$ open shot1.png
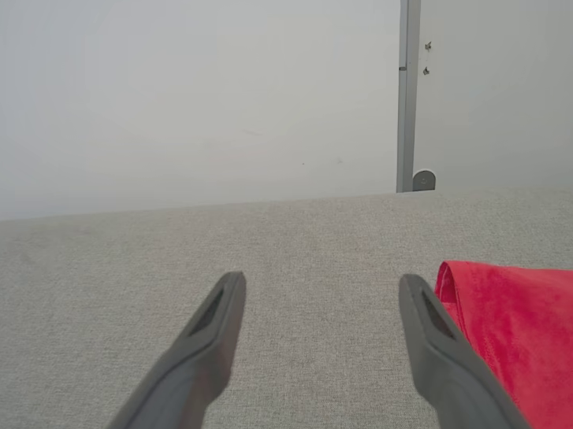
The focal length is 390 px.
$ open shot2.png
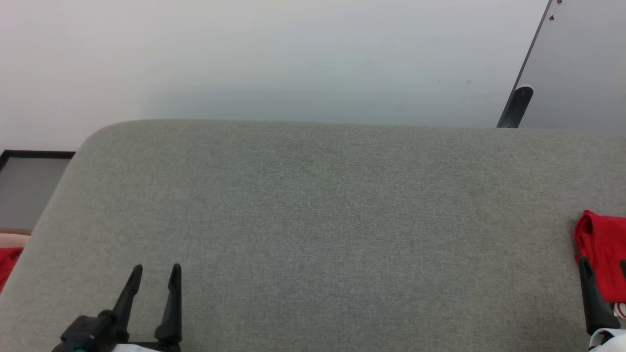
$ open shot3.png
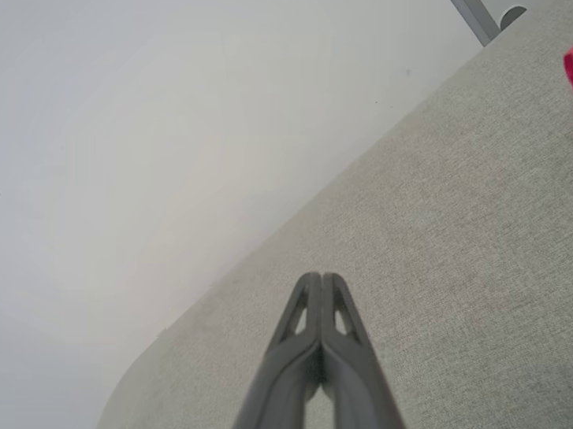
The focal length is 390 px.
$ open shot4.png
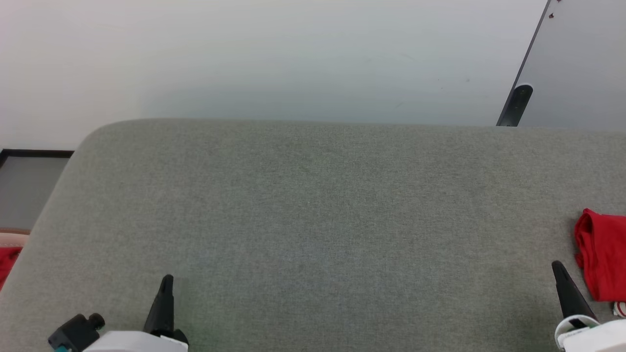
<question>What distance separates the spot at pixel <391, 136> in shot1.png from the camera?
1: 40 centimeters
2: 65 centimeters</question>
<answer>2: 65 centimeters</answer>
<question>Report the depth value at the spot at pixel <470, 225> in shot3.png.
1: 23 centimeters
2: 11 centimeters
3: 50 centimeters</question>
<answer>1: 23 centimeters</answer>
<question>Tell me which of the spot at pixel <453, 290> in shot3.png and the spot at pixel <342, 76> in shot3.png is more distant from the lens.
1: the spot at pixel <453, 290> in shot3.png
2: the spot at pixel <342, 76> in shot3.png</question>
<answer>2: the spot at pixel <342, 76> in shot3.png</answer>
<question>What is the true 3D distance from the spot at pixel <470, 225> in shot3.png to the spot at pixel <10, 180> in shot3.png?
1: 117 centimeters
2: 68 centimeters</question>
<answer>2: 68 centimeters</answer>
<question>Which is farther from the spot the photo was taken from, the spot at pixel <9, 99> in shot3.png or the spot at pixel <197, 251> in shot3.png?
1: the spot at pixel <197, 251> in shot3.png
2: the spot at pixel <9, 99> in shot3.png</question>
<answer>1: the spot at pixel <197, 251> in shot3.png</answer>
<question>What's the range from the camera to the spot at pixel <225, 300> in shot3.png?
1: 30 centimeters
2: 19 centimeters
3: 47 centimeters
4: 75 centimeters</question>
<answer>3: 47 centimeters</answer>
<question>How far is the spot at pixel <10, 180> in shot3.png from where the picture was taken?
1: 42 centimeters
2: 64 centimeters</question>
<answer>2: 64 centimeters</answer>
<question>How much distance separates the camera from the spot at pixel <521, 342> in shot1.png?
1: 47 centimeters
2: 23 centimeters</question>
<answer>2: 23 centimeters</answer>
